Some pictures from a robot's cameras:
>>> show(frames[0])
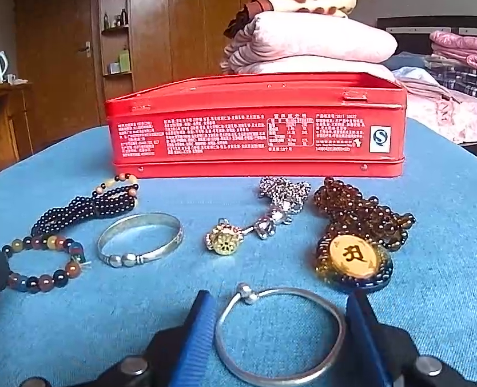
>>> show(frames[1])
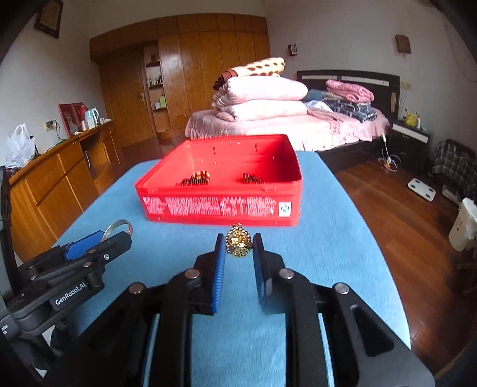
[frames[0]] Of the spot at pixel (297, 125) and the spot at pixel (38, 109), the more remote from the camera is the spot at pixel (38, 109).
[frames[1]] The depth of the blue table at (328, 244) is 20 cm.
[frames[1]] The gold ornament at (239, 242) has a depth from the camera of 13 cm.
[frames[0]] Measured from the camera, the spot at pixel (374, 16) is 307 cm away.
